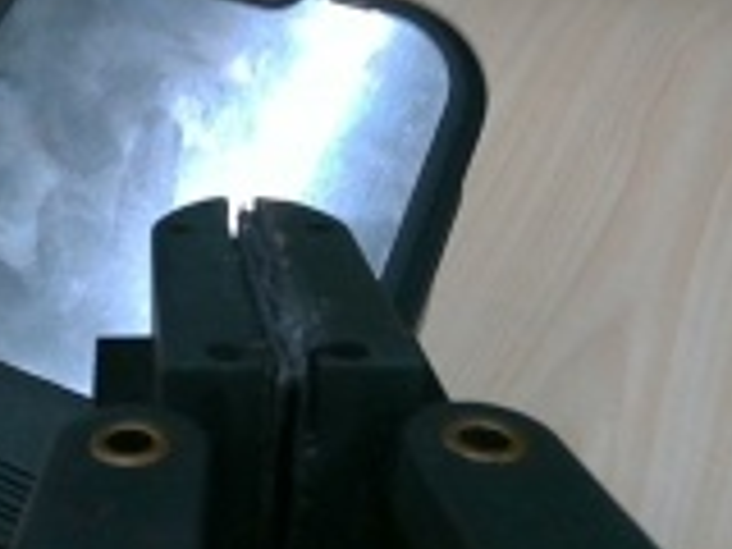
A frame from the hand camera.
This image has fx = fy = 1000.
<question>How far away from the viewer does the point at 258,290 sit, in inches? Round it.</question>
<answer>About 4 in</answer>
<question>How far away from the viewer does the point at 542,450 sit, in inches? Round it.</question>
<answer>About 3 in</answer>
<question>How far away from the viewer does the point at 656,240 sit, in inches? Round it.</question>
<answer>About 10 in</answer>
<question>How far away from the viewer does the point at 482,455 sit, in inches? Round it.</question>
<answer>About 3 in</answer>
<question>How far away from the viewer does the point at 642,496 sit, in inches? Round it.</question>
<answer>About 9 in</answer>
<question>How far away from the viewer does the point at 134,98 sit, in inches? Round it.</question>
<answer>About 5 in</answer>
